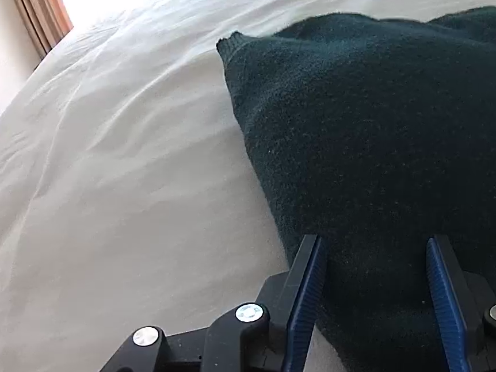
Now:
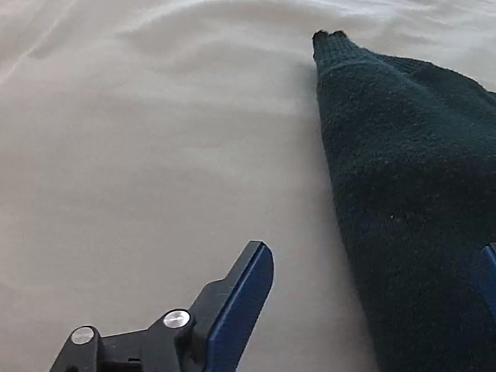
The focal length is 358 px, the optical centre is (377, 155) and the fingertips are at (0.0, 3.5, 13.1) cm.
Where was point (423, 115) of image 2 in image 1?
[293, 56]
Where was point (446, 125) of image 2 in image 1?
[315, 54]
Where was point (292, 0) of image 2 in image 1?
[208, 52]
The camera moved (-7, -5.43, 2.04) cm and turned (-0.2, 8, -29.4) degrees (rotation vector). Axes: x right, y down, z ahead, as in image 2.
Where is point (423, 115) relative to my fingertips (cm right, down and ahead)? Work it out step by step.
Match in image 1: (293, 56)
Lens distortion: small
With the camera's turn undone = (293, 56) rotated by (0.2, -8, 29.4) degrees = (303, 9)
Parallax in x = 303 - 423 = -120 px
Pixels from centre = 303 - 377 = -74 px
Depth = (focal length * move right - pixels from centre * move ahead) / parallax = (358 * (-7) - (-74) * 2.04) / (-120) = (-2506 - (-150.96)) / (-120) = -2355.04 / (-120) = 19.6 cm
Right of the camera = (x - centre x) * depth / focal length = (423 - 377) * 19.6 / 358 = 2.5 cm
Down from the camera = (y - centre y) * depth / focal length = (115 - 155) * 19.6 / 358 = -2.2 cm
From the fingertips = (right, down, depth) - fingertips = (2.5, -2.2, 19.6) - (0.0, 3.5, 13.1) = (2.5, -5.7, 6.5) cm
Between the fingers? no
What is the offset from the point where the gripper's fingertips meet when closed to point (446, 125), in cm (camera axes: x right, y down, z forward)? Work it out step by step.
Match in image 1: (315, 54)
Lens distortion: small
With the camera's turn undone = (315, 54) rotated by (0.2, -8, 29.4) degrees = (324, 20)
Parallax in x = 324 - 446 = -122 px
Pixels from centre = 324 - 377 = -53 px
Depth = (focal length * move right - pixels from centre * move ahead) / parallax = (358 * (-7) - (-53) * 2.04) / (-122) = (-2506 - (-108.12)) / (-122) = -2397.88 / (-122) = 19.7 cm
Right of the camera = (x - centre x) * depth / focal length = (446 - 377) * 19.7 / 358 = 3.8 cm
Down from the camera = (y - centre y) * depth / focal length = (125 - 155) * 19.7 / 358 = -1.7 cm
From the fingertips = (right, down, depth) - fingertips = (3.8, -1.7, 19.7) - (0.0, 3.5, 13.1) = (3.8, -5.2, 6.6) cm
Between the fingers? no
